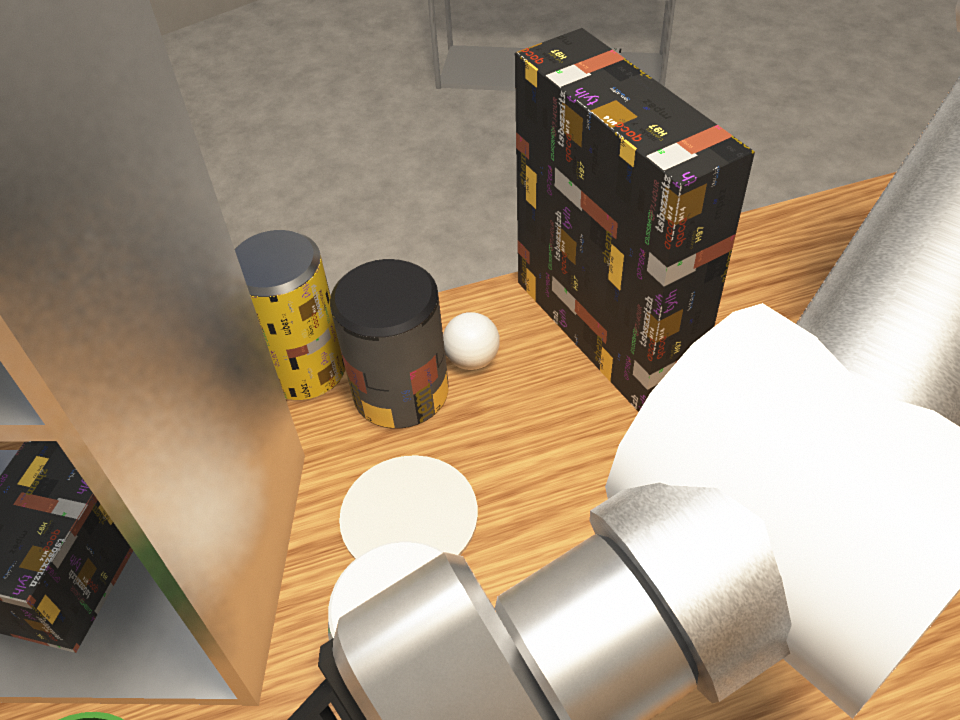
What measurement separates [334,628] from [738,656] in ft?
0.781

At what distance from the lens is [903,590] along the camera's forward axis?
0.256m

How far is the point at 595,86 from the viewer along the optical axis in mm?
561

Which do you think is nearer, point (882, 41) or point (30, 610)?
point (30, 610)

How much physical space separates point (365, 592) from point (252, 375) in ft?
0.487

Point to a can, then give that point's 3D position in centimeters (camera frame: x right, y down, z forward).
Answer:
(293,311), at (-12.8, -3.3, 60.8)

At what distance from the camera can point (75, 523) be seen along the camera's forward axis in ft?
1.726

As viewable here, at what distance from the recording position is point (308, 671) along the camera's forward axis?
545 millimetres

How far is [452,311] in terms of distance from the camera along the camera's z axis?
29.08 inches

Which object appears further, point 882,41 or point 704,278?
point 882,41

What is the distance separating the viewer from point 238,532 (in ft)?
1.631

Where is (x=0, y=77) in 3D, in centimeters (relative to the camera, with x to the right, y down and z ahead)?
(-14.8, -8.7, 27.4)

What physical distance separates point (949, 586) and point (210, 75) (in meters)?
2.683

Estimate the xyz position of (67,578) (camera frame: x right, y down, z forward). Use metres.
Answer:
(-0.245, 0.130, 0.527)

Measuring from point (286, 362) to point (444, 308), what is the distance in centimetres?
15.4

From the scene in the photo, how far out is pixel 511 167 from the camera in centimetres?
225.7

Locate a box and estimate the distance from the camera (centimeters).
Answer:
(53, 549), 51.5 centimeters

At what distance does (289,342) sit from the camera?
628 mm

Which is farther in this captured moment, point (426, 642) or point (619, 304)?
point (619, 304)
